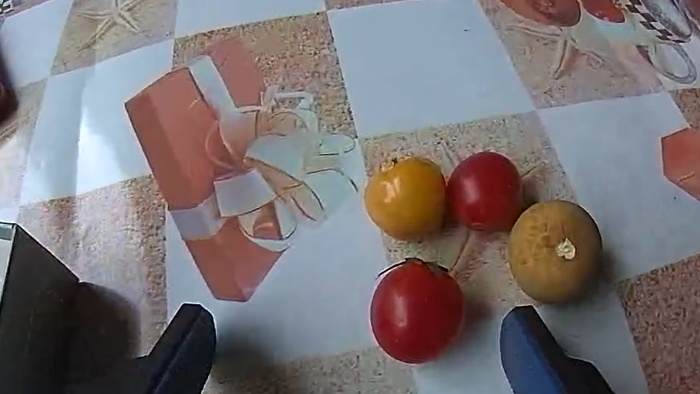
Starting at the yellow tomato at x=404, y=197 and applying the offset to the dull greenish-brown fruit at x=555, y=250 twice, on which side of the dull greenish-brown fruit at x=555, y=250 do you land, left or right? right
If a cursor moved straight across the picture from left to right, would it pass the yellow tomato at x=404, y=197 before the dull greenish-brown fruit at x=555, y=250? yes
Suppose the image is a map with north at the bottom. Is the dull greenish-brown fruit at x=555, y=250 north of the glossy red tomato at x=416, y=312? no
